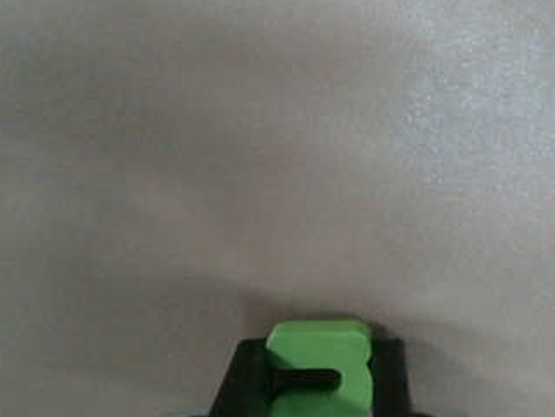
how far away is the spot at pixel x=554, y=165 from the camera in this shot
Give it in inches. Leave out the unit.
6.0
Please tell me the depth of the spot at pixel x=97, y=218 as seen from the camera. Give it in inches. Leave out the unit.
6.4
what is distance of the spot at pixel x=37, y=367 to the camera
Give it in inches. Leave out the unit.
6.7
